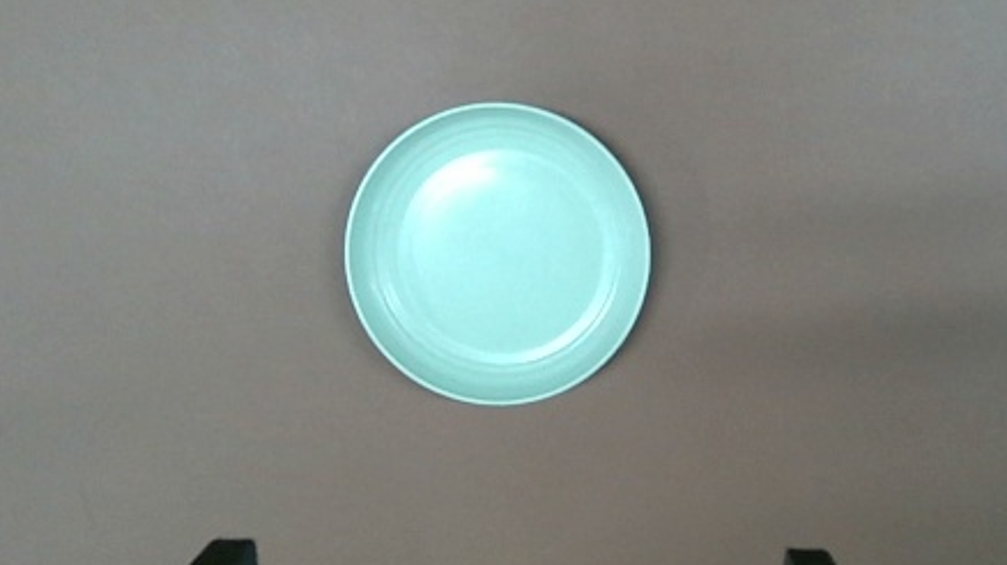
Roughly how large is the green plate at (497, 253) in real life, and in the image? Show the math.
Actual size ≈ 20.1 cm
Edge pixels: (343, 254), (651, 254)
Apparent size = 651 - 343 = 308 px
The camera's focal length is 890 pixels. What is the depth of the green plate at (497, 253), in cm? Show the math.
Depth = focal length · actual size / apparent size = 890 · 20.1 / 308 = 58.1 cm
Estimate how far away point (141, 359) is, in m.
0.615
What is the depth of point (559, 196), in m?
0.595
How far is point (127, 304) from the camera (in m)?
0.610
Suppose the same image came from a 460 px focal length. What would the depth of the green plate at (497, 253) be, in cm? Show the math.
Depth = focal length · actual size / apparent size = 460 · 20.1 / 308 = 30.0 cm
